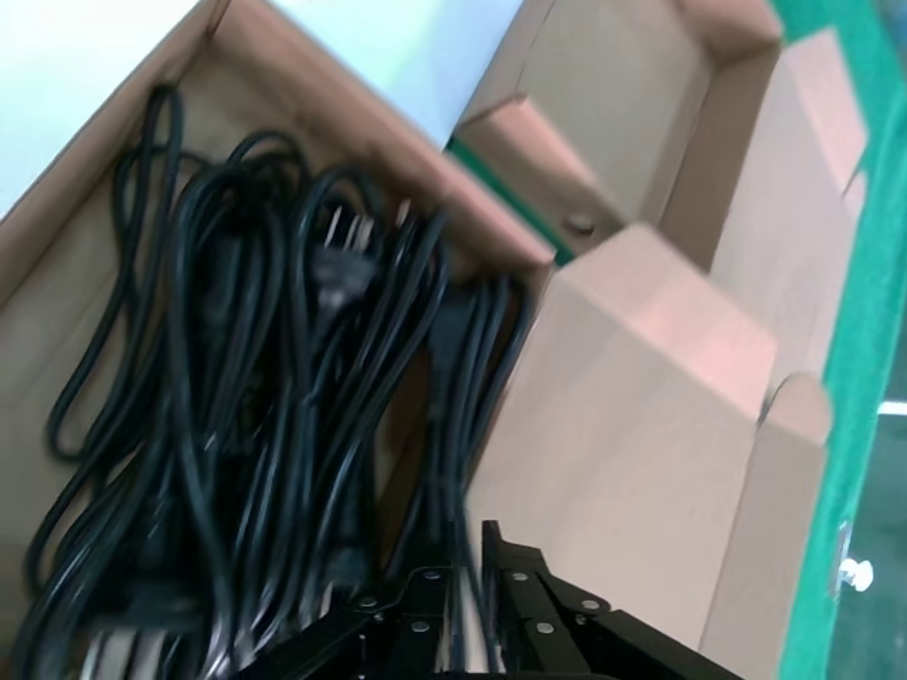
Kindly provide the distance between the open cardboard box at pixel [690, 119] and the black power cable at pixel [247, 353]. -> 39.1 centimeters
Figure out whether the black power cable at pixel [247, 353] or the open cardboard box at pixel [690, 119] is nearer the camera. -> The black power cable
